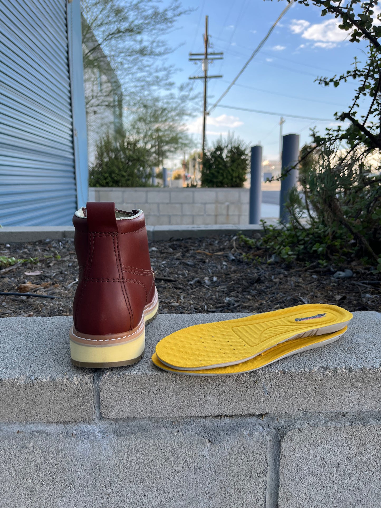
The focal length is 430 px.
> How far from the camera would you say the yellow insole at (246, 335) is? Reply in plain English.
It's roughly 515 mm from the lens.
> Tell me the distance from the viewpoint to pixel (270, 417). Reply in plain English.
The camera is 486 mm from pixel (270, 417).
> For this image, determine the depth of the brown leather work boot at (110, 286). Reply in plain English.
Around 470 mm.
